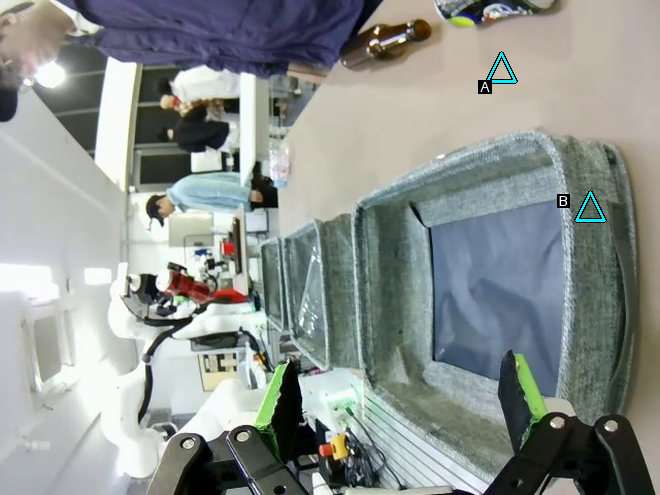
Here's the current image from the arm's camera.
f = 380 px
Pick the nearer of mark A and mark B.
Mark B.
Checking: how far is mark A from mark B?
~17.5 cm.
